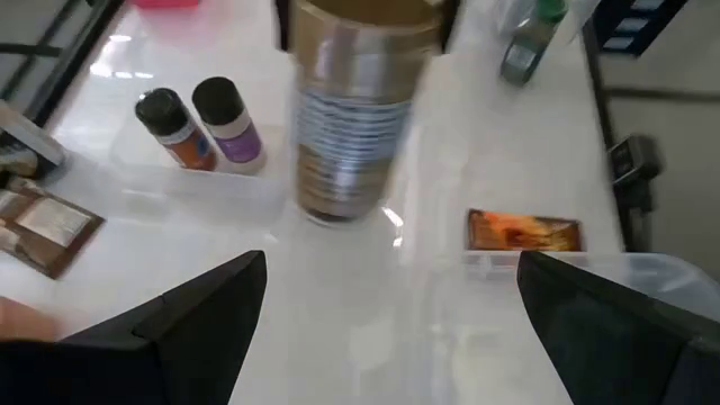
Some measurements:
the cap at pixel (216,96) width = 4.2 centimeters
